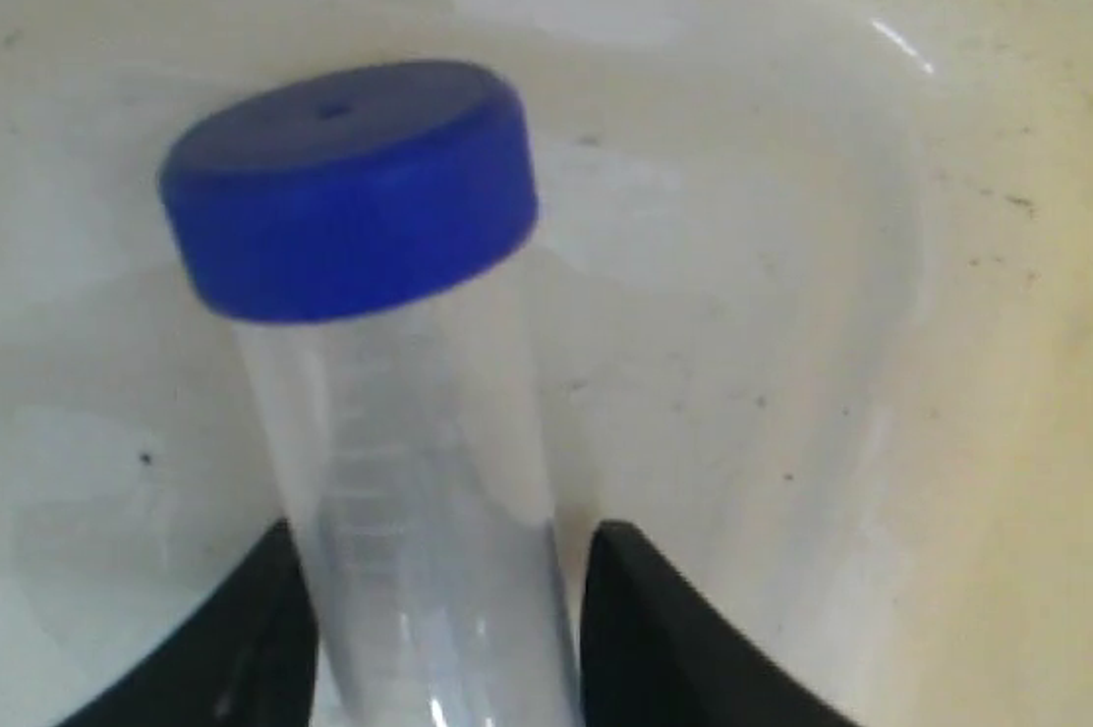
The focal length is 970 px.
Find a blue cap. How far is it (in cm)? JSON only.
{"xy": [350, 189], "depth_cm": 7.8}
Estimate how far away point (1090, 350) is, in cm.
11.3
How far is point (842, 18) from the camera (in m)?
0.103
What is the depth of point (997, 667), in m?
0.128
